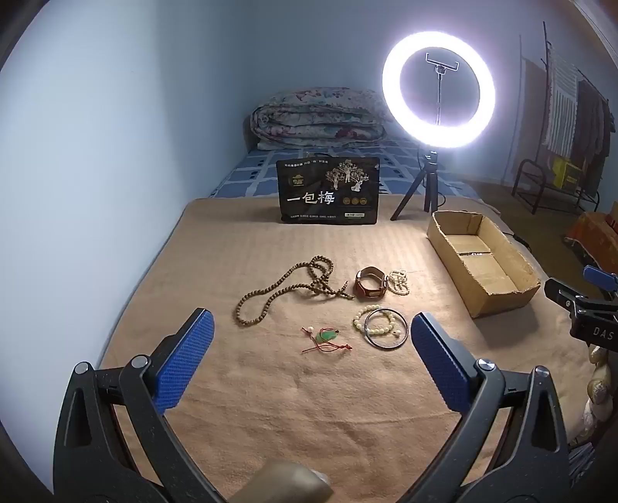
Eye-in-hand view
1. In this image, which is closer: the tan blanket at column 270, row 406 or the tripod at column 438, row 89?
tan blanket
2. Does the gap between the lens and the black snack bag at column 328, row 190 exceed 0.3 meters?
Yes
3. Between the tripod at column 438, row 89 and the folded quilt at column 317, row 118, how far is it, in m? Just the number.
0.828
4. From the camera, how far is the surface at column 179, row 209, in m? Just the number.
0.595
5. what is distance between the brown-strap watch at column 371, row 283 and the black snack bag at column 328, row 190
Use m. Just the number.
0.247
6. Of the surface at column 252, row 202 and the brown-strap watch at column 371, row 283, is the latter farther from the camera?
No
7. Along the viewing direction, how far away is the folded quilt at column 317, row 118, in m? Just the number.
1.093
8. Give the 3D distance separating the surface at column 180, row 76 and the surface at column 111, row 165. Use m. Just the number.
0.377
